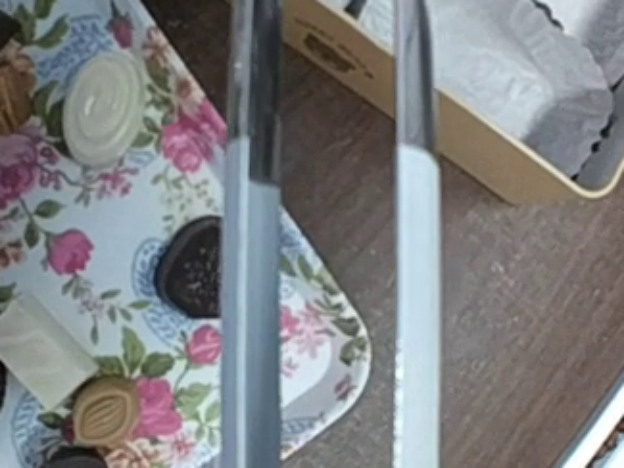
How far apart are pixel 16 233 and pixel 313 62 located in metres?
0.117

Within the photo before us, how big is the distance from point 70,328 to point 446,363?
132 mm

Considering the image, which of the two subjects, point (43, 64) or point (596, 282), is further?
point (596, 282)

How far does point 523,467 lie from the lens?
9.21 inches

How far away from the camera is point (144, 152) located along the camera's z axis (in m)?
0.208

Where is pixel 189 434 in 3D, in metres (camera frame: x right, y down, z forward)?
(-0.041, 0.068, 0.209)

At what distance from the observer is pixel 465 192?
0.230 meters

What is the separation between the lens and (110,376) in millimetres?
201

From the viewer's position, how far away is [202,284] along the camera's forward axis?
195 millimetres

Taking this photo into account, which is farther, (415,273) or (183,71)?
(183,71)

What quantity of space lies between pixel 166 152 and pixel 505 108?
0.122m

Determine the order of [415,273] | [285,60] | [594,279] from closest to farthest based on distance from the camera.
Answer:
[415,273] < [285,60] < [594,279]

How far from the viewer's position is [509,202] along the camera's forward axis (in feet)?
0.765

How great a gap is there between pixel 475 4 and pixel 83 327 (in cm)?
17.8

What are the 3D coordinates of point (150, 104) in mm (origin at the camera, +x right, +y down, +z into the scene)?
(-54, -43, 208)

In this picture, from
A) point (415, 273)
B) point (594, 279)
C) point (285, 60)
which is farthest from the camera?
point (594, 279)

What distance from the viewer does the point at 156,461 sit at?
8.15 inches

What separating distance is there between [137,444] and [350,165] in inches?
4.74

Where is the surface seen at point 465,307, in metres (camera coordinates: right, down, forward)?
(0.056, 0.027, 0.230)

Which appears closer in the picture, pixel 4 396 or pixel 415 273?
pixel 415 273

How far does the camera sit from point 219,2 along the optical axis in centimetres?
21.6

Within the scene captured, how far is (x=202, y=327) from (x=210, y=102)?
0.240ft

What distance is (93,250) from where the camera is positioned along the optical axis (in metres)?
0.204
